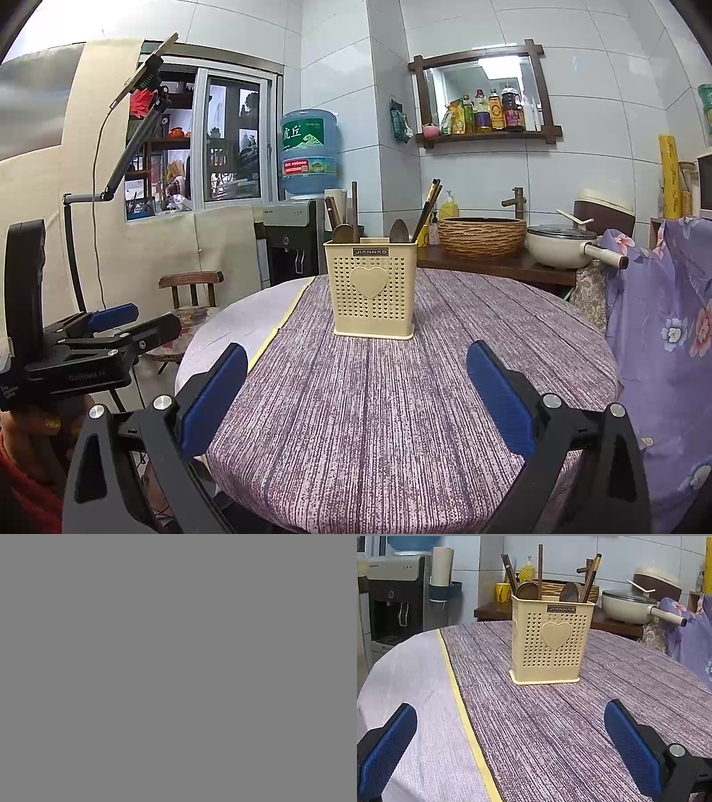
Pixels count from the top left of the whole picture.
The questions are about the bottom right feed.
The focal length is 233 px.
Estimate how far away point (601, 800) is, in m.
0.18
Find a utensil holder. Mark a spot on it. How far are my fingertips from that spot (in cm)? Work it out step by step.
Where the fingertips would meet: pixel (509, 697), depth ≈ 13.1 cm
Utensil holder: pixel (551, 640), depth ≈ 39.5 cm
Forward = object depth - fingertip depth = 39.5 - 13.1 = 26.4 cm
Right of the fingertips ≈ 7.1 cm
Down from the fingertips ≈ -2.9 cm
Straight-line distance = √(forward² + right² + down²) = √(26.4² + 7.1² + (-2.9)²) = 27.5 cm
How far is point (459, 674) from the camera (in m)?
0.43
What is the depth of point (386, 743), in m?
0.07
